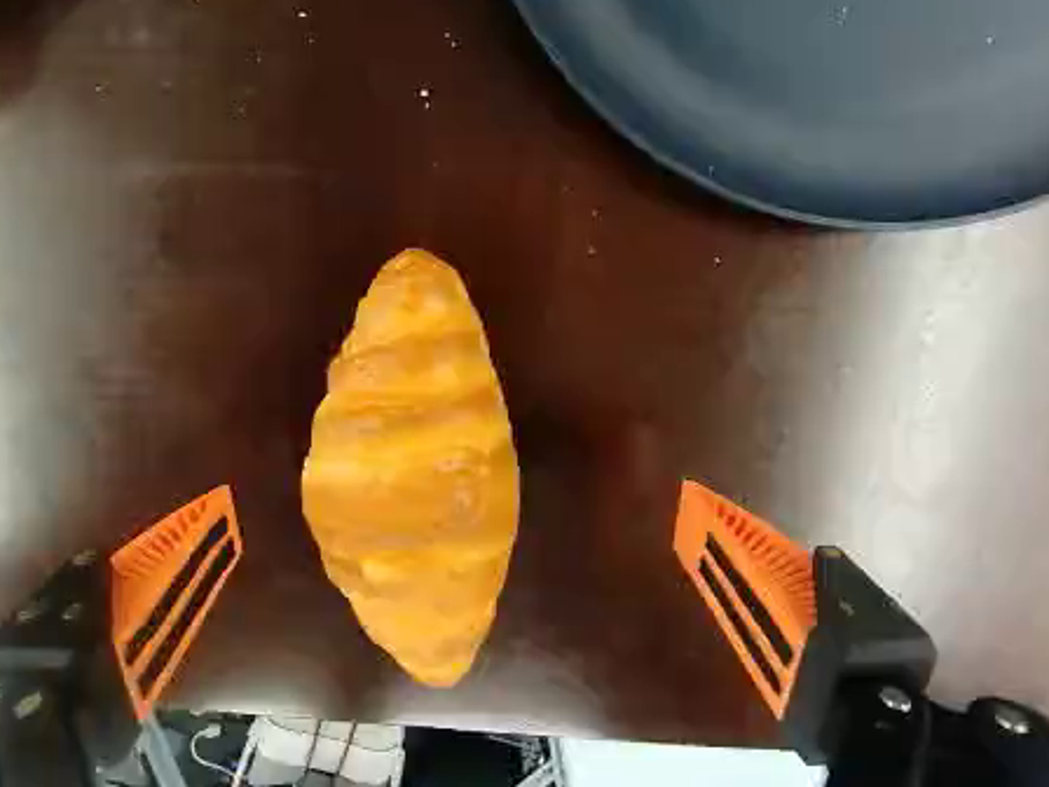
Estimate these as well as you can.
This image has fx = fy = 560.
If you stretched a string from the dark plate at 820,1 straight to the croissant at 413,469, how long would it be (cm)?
18.2 cm
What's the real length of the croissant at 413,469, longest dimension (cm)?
13.6 cm
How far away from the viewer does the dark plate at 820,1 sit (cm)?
16.2 cm
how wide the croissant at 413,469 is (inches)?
2.5 in
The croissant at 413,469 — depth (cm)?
15.4 cm
